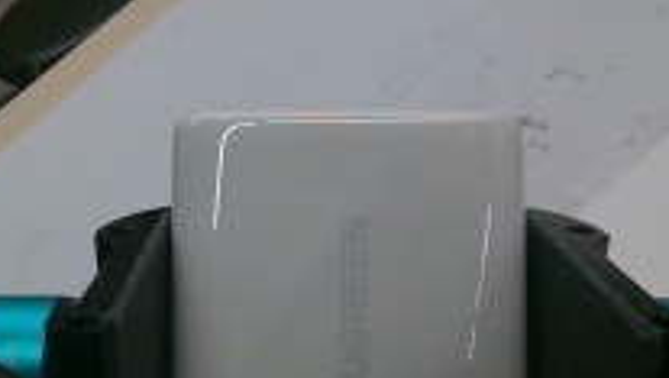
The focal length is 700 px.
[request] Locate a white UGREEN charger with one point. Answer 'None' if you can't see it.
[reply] (347, 305)
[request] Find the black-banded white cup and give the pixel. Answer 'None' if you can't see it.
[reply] None
